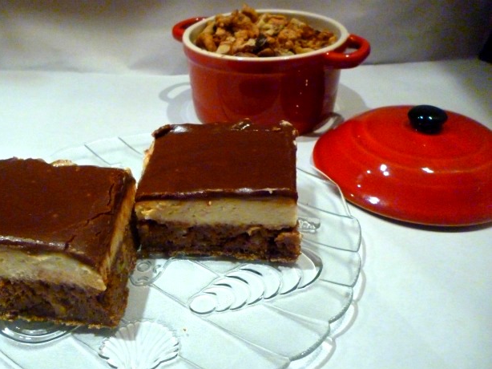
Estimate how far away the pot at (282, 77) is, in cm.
29.8
